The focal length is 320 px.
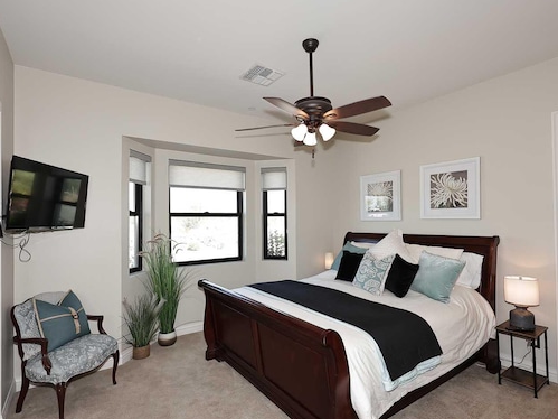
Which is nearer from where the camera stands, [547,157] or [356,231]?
[547,157]

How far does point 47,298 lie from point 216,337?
1.66 m

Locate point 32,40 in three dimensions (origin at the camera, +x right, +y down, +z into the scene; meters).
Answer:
(-2.02, -1.38, 2.63)

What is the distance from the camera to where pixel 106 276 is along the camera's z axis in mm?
3350

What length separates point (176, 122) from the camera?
3.91 m

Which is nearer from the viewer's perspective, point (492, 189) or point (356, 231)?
point (492, 189)

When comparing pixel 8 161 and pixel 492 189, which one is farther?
pixel 492 189

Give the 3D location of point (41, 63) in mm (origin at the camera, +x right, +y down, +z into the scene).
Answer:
(-2197, -1349, 2974)

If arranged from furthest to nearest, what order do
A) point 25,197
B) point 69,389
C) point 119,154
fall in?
point 119,154 > point 69,389 > point 25,197

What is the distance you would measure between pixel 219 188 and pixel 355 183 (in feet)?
6.77

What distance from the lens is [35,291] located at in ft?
9.82

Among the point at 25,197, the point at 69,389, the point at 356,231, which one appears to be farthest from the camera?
the point at 356,231

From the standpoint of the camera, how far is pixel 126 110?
3.56 m

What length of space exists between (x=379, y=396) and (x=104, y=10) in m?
3.21

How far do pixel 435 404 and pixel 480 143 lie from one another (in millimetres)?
2673

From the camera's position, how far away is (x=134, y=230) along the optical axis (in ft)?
13.1

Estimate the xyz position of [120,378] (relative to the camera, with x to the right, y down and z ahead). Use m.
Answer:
(-1.56, 1.65, 3.08)

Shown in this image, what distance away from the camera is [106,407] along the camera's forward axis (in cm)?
258

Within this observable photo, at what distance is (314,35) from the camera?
2596mm

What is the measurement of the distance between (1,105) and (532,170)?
184 inches

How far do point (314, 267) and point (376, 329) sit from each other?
281 cm

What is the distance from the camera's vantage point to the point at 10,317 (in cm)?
272

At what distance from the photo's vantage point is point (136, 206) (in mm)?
4073
